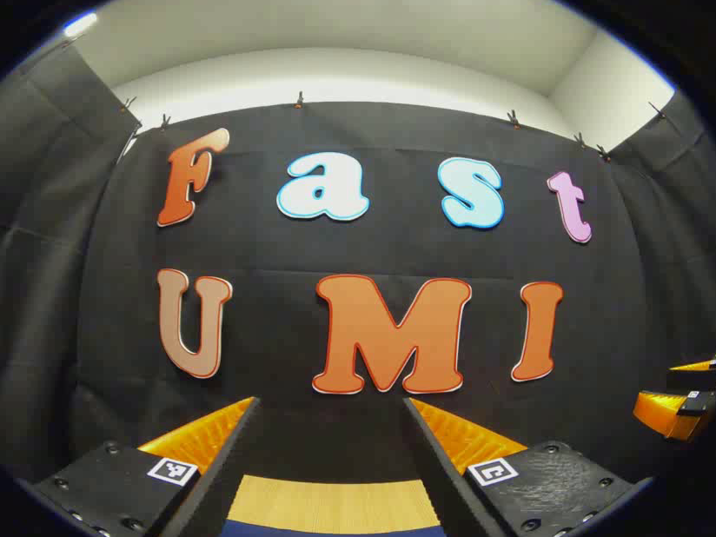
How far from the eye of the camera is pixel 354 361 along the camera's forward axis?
626mm

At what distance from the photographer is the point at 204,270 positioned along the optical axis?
0.626 m

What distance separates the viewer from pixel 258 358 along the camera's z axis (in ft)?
2.008

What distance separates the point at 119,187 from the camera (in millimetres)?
639

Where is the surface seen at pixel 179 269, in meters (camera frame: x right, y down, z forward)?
(-0.466, -0.002, 0.622)

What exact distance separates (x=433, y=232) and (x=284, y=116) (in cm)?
58.5

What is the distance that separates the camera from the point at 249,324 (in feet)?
2.030

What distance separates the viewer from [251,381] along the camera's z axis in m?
0.603

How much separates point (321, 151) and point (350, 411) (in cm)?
78.4

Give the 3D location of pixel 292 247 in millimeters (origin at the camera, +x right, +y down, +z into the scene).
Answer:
(-156, -59, 651)

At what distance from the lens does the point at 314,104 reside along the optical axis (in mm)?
717

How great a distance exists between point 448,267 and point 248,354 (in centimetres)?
55.5

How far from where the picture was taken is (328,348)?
0.624 m

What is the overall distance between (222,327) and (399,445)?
0.600 m

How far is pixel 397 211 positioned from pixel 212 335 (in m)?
0.585

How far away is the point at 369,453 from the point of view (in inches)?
23.97

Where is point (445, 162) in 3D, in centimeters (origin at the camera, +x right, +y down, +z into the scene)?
(25.1, -34.3, 71.2)

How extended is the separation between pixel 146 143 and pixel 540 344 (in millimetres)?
1459
